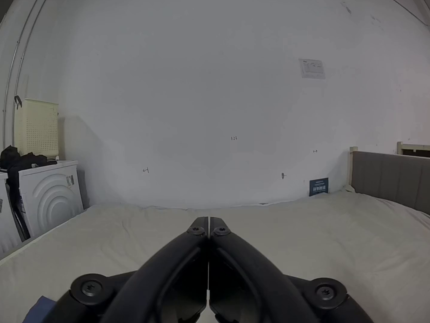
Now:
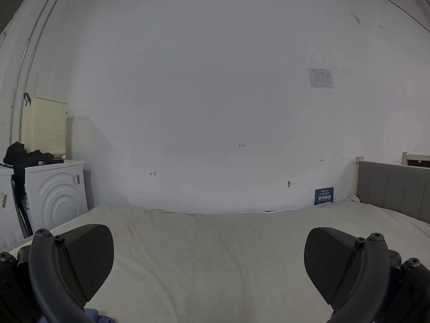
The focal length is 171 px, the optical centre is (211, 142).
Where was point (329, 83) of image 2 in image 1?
[321, 73]
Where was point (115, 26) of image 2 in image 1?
[103, 23]
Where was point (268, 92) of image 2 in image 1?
[258, 84]
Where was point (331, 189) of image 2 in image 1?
[325, 180]
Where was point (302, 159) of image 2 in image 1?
[295, 150]
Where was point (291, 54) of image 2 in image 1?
[281, 46]
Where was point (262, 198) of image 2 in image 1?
[256, 191]
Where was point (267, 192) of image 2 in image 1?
[261, 184]
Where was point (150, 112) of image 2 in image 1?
[140, 109]
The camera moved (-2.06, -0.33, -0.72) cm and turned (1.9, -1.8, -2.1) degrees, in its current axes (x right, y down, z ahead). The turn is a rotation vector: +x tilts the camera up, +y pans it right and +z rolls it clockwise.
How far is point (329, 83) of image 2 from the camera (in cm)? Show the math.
Same point in image 1: (321, 73)
Lens distortion: too large to triangulate
Depth ≈ 109.3 cm
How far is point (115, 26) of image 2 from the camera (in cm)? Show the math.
Same point in image 1: (103, 23)
Lens distortion: too large to triangulate
Depth ≈ 125.0 cm
